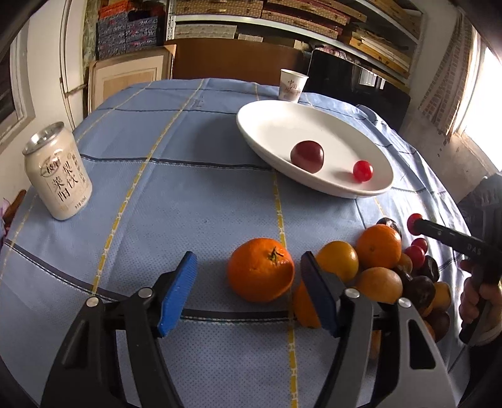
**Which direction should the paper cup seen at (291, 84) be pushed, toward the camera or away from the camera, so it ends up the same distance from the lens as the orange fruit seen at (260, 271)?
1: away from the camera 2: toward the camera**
2: toward the camera

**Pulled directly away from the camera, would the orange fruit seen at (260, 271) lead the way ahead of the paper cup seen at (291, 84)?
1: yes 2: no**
2: no

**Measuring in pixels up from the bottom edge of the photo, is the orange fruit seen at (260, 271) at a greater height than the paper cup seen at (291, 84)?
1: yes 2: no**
2: no

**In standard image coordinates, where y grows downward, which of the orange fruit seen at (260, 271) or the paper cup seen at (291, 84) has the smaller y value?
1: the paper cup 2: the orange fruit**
1: the paper cup

